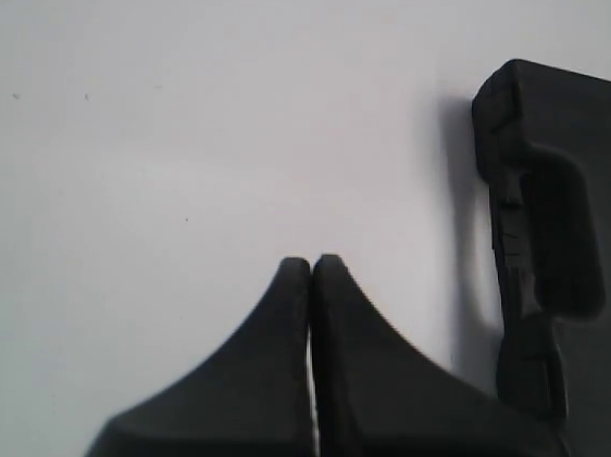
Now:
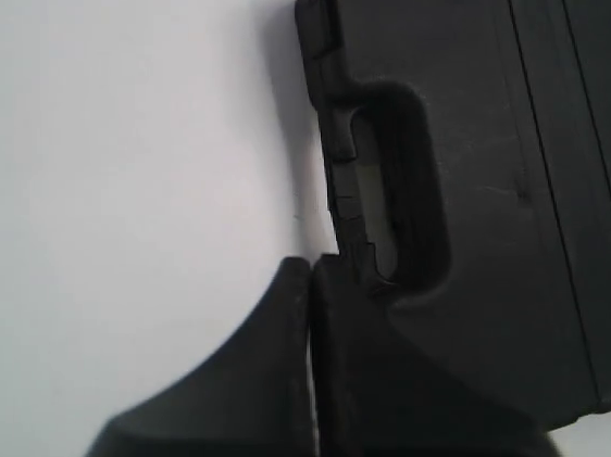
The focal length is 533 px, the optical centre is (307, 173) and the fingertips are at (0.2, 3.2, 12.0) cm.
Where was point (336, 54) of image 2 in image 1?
[515, 124]
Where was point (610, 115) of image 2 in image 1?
out of view
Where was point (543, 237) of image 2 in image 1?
out of view
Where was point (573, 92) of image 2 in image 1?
out of view
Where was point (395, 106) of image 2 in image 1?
[558, 174]
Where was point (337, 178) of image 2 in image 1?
[504, 220]
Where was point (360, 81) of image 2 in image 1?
[534, 145]
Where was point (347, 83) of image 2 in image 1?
[523, 145]
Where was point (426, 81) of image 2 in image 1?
[586, 160]
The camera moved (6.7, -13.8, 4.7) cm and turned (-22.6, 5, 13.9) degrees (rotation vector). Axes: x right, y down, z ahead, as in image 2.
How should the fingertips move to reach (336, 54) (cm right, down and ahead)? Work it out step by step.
Match in image 1: (515, 124)
Lens distortion: small
With the camera's turn undone = (515, 124) rotated by (22.6, -5, -13.9) degrees = (441, -153)
Parallax in y = -153 - 54 = -207 px
Pixels from centre = -153 - 173 = -326 px
Depth = (focal length × move down - pixels from centre × move ahead) / parallax = (533 × (-13.8) - (-326) × 4.7) / (-207) = (-7355.4 - (-1532.2)) / (-207) = -5823.2 / (-207) = 28.1 cm
Right of the camera = (x - centre x) × depth / focal length = (336 - 307) × 28.1 / 533 = 1.5 cm
Down from the camera = (y - centre y) × depth / focal length = (54 - 173) × 28.1 / 533 = -6.3 cm
Offset = (right, down, depth) - fingertips = (1.5, -6.3, 28.1) - (0.2, 3.2, 12.0) = (1.3, -9.5, 16.1) cm
If I closed now, would that point be between the fingertips? no
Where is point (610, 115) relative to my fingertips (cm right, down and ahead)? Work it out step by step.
Match in image 1: out of view, so can't triangulate
Estimated depth ≈ 30.6 cm
Right of the camera ≈ 17.1 cm
Down from the camera ≈ -3.3 cm
Offset = (right, down, depth) - fingertips = (17.1, -3.3, 30.6) - (0.2, 3.2, 12.0) = (16.9, -6.5, 18.6) cm
If I closed now, would that point be between the fingertips? no
